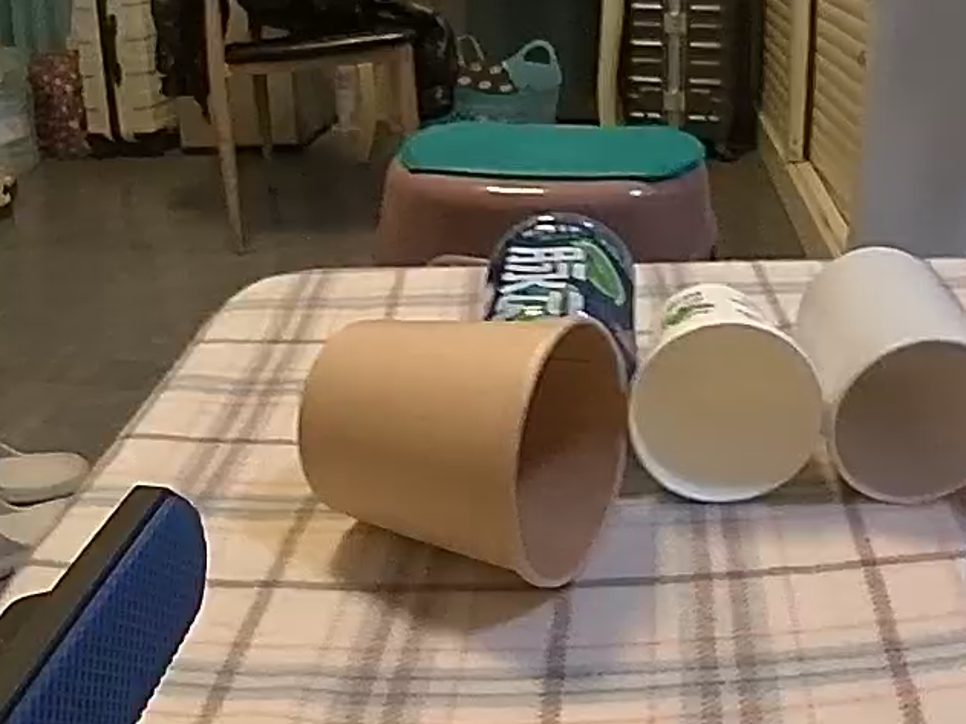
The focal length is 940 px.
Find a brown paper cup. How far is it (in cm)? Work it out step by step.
Position in the image: (455, 447)
Edges: (462, 320), (462, 556)
Span in the image = 556 - 320 = 236 px
Real span ≈ 7.4 cm
Distance = focal length · real span / span in the image = 940 · 7.4 / 236 = 29.5 cm
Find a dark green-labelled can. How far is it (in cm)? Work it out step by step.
Position in the image: (558, 274)
Edges: (494, 248), (636, 310)
Span in the image = √((636 - 494)² + (310 - 248)²) = 155 px
Real span ≈ 6.8 cm
Distance = focal length · real span / span in the image = 940 · 6.8 / 155 = 41.2 cm
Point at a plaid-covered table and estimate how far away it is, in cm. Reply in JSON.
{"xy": [623, 715], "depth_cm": 24.4}
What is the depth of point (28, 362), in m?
1.462
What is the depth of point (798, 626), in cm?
27.6
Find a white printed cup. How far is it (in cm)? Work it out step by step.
Position in the image: (723, 409)
Edges: (631, 394), (819, 394)
Span in the image = 819 - 631 = 188 px
Real span ≈ 6.8 cm
Distance = focal length · real span / span in the image = 940 · 6.8 / 188 = 34.0 cm
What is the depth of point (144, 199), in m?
2.303
